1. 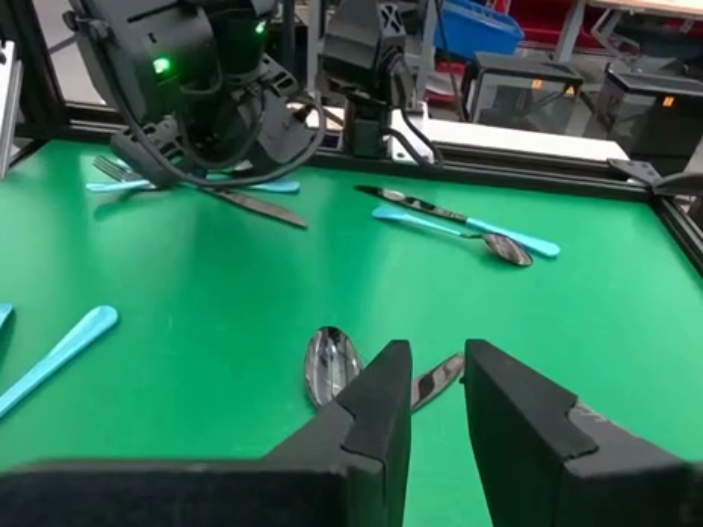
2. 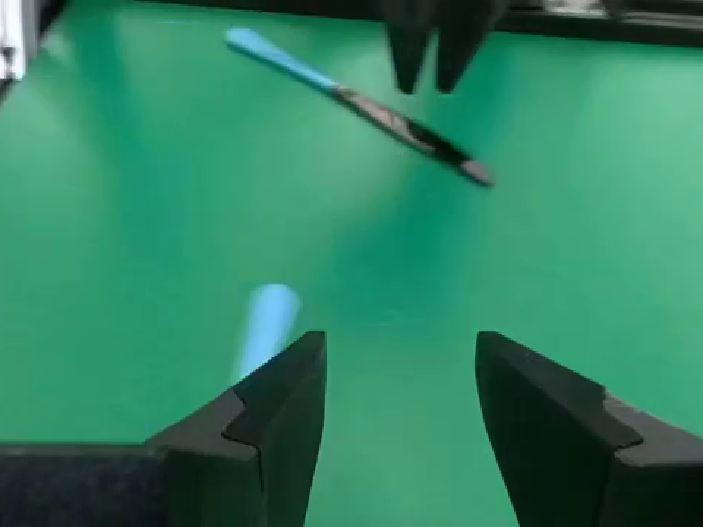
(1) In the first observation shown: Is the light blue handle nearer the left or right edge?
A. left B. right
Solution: A
